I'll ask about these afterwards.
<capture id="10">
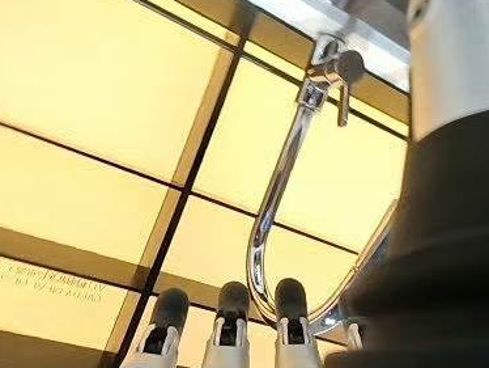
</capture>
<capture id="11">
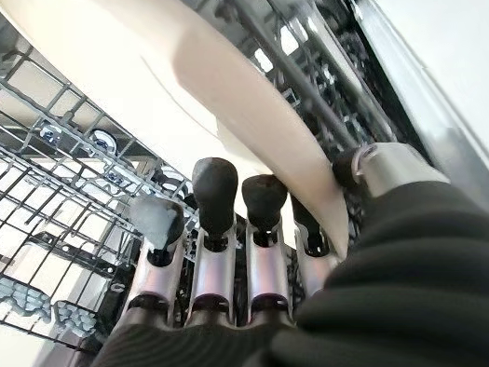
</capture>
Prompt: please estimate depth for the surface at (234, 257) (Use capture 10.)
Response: Approximately 0.619 meters

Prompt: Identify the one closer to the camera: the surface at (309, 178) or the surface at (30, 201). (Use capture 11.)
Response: The surface at (309, 178)

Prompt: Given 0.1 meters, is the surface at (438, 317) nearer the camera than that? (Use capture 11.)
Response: Yep

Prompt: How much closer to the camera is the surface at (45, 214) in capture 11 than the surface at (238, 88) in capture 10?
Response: 0.184 meters

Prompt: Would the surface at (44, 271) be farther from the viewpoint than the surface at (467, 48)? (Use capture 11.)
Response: Yep

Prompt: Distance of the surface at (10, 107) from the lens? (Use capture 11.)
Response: Approximately 0.262 meters

